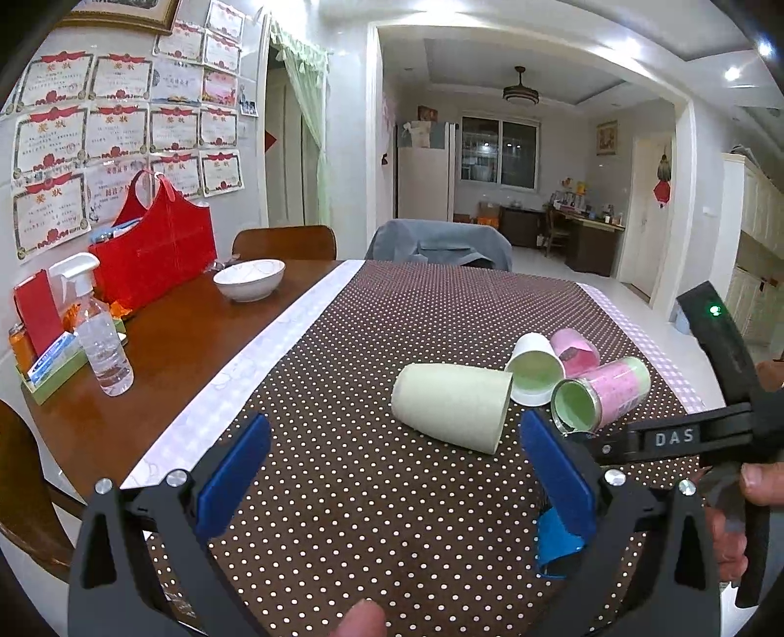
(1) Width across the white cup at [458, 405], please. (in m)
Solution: 0.070 metres.
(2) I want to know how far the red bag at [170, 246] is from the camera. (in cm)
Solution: 65.0 centimetres.
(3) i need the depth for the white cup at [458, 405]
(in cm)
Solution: 24.2 centimetres.
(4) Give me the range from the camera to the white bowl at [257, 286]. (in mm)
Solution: 568 millimetres.
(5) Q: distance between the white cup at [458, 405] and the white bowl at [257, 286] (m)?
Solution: 0.490 metres.
